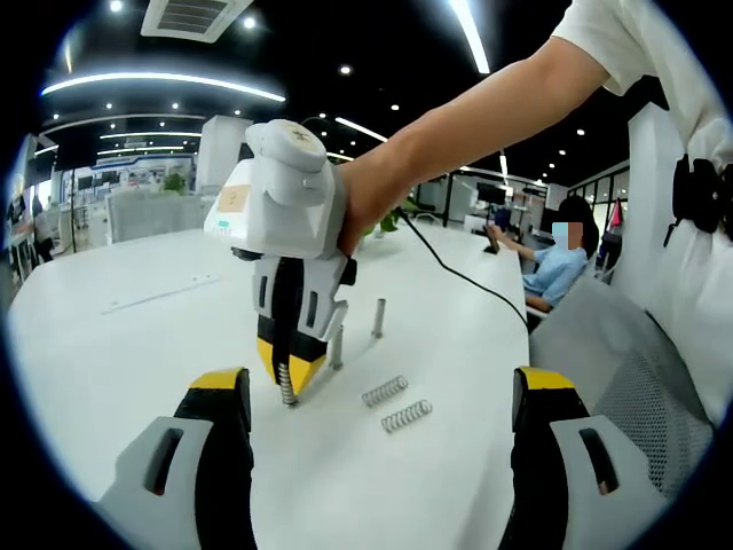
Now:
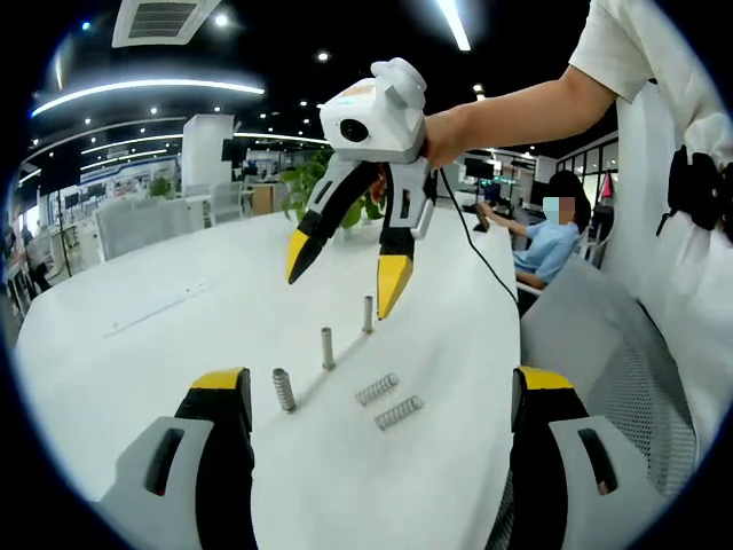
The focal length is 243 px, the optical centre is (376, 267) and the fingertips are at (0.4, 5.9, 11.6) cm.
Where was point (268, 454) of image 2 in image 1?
[266, 449]
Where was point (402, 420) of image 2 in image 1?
[410, 423]
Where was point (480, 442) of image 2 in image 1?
[483, 445]
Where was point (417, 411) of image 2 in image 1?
[425, 416]
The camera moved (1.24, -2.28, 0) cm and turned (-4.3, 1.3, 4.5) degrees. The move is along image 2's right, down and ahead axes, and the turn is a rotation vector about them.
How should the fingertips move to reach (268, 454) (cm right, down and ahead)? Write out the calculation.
Same point in image 1: (266, 449)
Lens distortion: too large to triangulate
Estimated depth ≈ 15.7 cm
Right of the camera ≈ -9.9 cm
Down from the camera ≈ 17.2 cm
From the fingertips = (right, down, depth) - fingertips = (-9.9, 17.2, 15.7) - (0.4, 5.9, 11.6) = (-10.3, 11.3, 4.1) cm
Is that point where the fingertips would close? no
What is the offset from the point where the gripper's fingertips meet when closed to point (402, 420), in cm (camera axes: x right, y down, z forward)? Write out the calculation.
Same point in image 1: (410, 423)
Lens distortion: large, but it mostly cancels out here
Without the rotation = (410, 423) rotated by (4.3, -1.3, -4.5) degrees = (414, 395)
Disparity in y = 395 - 420 = -25 px
Pixels from centre = 395 - 267 = 128 px
Depth = (focal length * move down - pixels from centre * move ahead) / disparity = (243 * (-2.28) - 128 * 0) / (-25) = (-554.04 - 0) / (-25) = -554.04 / (-25) = 22.2 cm
Right of the camera ≈ 2.8 cm
Down from the camera ≈ 16.3 cm
From the fingertips = (right, down, depth) - fingertips = (2.8, 16.3, 22.2) - (0.4, 5.9, 11.6) = (2.4, 10.4, 10.6) cm
Is that point where the fingertips would close? no
